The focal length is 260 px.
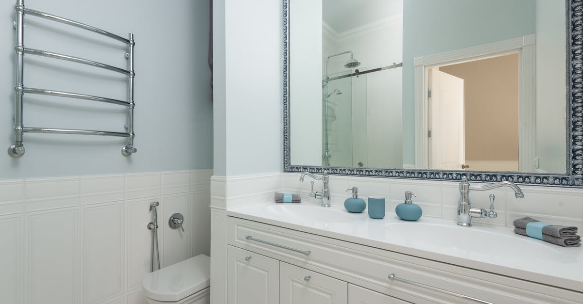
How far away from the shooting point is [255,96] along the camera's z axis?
151 centimetres

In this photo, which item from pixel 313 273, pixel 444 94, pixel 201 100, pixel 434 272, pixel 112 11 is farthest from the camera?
pixel 201 100

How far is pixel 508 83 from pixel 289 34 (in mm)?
1179

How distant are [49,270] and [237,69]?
1336 mm

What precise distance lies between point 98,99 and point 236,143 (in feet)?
2.41

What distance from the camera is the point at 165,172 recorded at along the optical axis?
171cm

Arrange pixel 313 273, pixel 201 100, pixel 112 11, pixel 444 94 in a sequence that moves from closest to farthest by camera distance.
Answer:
pixel 313 273, pixel 444 94, pixel 112 11, pixel 201 100

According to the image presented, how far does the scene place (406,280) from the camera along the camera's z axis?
78 cm

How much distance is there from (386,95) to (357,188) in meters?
0.51

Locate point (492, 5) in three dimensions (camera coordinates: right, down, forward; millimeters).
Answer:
(824, -604, 1076)

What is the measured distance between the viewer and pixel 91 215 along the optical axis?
54.6 inches

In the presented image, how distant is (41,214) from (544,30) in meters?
2.27

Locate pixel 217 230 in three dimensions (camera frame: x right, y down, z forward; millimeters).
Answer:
(-389, 413, 1377)

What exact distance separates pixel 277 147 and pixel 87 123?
1029mm

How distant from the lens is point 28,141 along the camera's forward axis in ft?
3.91

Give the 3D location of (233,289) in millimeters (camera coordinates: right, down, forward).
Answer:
(-281, 669, 1271)

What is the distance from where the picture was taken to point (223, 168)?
1360 mm

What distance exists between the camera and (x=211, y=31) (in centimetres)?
184

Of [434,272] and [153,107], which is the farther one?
[153,107]

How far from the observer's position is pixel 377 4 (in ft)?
4.49

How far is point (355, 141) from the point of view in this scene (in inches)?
57.4

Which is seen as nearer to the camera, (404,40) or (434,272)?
(434,272)
